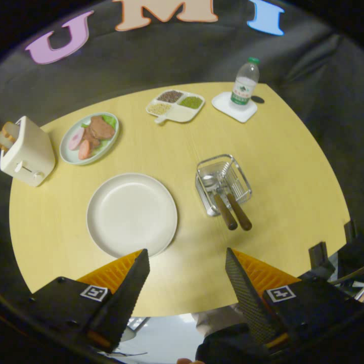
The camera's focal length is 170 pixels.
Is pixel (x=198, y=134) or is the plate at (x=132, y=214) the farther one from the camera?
My answer is pixel (x=198, y=134).
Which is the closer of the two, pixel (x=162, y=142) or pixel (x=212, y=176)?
Pixel (x=212, y=176), I think.
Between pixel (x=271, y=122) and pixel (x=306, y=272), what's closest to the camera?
pixel (x=306, y=272)
